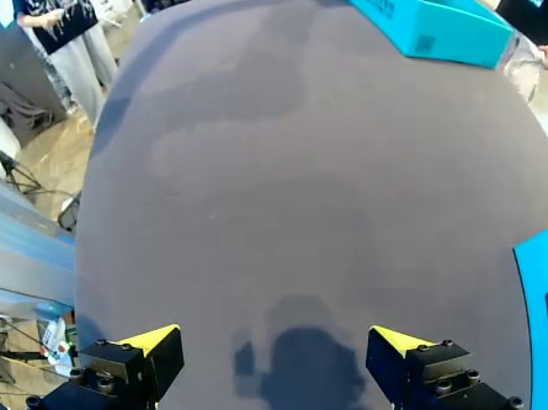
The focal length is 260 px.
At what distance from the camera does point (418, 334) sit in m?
0.227

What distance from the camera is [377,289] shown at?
25.5 cm

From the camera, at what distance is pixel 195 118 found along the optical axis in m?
0.389

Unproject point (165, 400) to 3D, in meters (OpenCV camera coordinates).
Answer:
(-0.131, 0.227, 0.221)

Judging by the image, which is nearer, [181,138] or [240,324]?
[240,324]

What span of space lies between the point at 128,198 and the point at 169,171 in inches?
2.94

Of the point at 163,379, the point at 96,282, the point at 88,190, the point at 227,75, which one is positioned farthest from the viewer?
the point at 227,75

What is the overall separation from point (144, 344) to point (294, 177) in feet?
0.879

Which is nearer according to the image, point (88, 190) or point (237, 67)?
point (88, 190)

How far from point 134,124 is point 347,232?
0.401 meters

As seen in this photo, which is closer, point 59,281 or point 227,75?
point 227,75

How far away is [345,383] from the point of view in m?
0.216

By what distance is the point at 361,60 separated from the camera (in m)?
0.417

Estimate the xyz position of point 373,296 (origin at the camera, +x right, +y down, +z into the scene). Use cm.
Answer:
(10.8, 9.6, 25.2)

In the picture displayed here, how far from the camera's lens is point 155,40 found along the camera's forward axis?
565mm

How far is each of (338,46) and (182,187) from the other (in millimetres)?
405

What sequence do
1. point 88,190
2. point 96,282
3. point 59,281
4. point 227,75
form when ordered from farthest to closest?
point 59,281
point 227,75
point 88,190
point 96,282

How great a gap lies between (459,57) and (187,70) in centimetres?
59.1

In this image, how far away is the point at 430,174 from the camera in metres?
0.306

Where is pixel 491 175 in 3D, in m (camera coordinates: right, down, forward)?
(0.337, -0.059, 0.297)

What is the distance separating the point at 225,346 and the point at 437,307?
24.5 centimetres

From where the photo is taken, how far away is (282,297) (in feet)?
0.865

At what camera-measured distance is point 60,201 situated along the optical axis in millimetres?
1358
